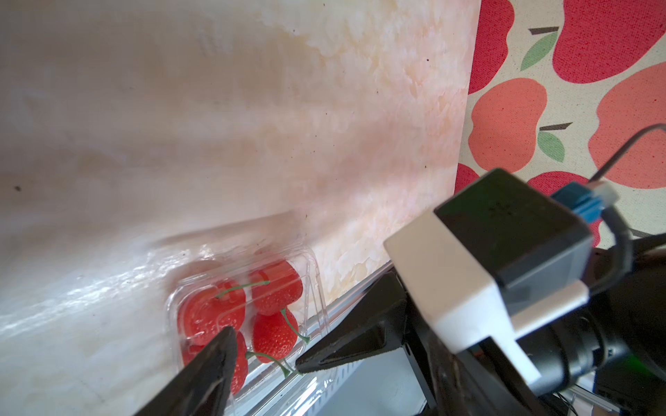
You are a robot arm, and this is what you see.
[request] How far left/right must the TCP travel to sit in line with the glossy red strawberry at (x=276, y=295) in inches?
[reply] left 1.5 inches
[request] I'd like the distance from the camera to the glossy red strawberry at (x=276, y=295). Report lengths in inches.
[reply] 6.6 inches
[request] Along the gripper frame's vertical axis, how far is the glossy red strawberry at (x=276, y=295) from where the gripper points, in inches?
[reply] down 1.7 inches
